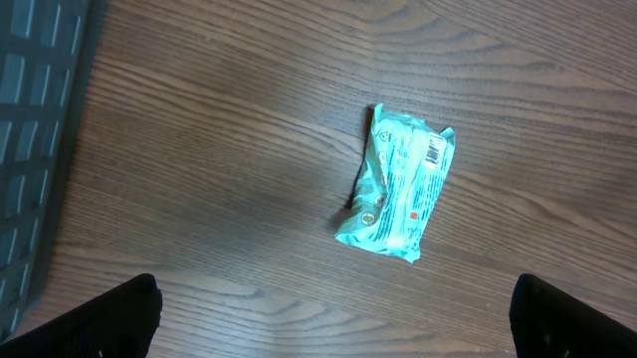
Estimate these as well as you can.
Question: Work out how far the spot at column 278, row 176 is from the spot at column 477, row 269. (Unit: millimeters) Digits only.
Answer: 216

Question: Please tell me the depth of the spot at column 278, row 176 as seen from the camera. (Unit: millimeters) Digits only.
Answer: 289

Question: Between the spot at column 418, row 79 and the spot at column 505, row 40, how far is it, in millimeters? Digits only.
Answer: 87

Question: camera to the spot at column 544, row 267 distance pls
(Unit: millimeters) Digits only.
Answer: 324

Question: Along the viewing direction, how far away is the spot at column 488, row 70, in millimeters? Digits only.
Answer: 290

